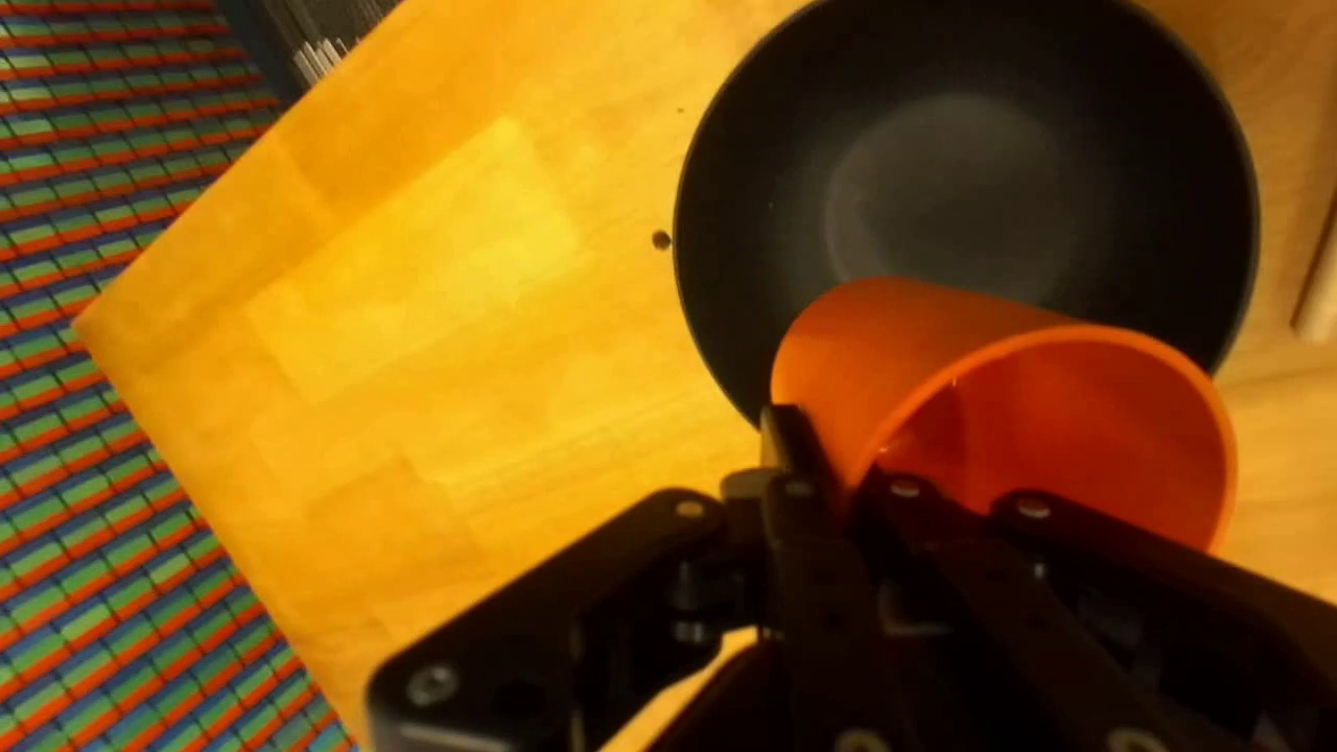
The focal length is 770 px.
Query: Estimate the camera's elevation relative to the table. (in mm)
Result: 306 millimeters.
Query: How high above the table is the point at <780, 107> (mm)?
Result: 36 millimeters.
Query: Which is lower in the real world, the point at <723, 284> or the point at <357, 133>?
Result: The point at <357, 133>.
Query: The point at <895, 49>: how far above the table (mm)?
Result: 20 millimeters.
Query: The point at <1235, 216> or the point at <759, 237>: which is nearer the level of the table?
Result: The point at <759, 237>.
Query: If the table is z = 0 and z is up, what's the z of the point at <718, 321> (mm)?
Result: 56 millimeters.
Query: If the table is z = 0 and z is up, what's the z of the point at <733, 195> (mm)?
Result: 43 millimeters.
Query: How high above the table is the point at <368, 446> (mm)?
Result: 0 millimeters.
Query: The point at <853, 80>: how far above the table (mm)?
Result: 18 millimeters.
